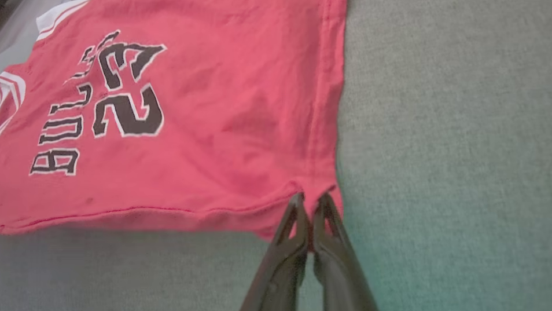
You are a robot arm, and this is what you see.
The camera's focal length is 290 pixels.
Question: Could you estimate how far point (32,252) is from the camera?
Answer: 0.238m.

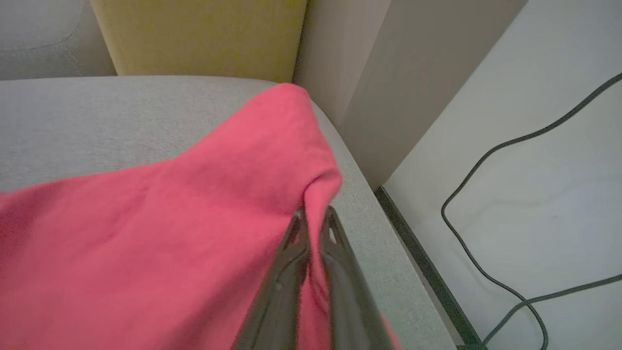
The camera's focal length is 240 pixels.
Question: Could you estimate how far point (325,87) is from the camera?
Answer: 0.409m.

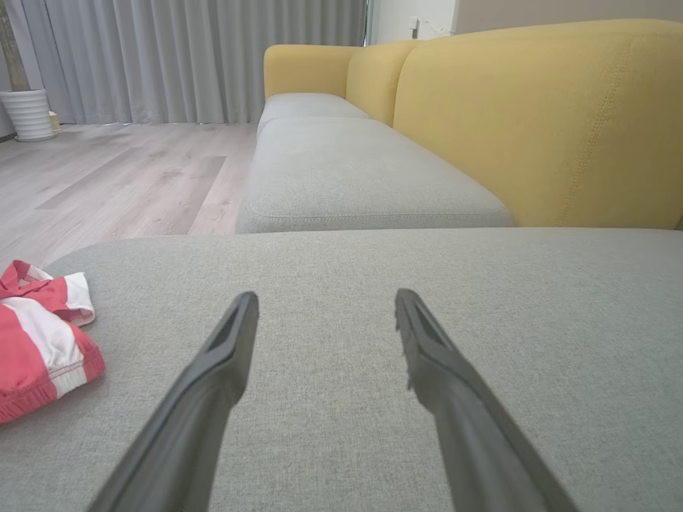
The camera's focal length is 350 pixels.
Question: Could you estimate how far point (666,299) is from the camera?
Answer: 0.359m.

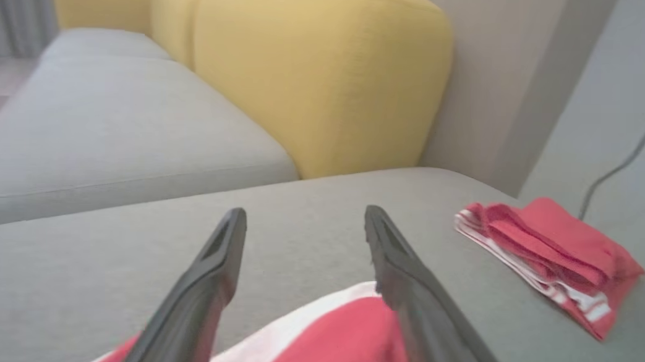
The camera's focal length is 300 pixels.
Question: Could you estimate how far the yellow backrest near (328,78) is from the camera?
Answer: 0.600m.

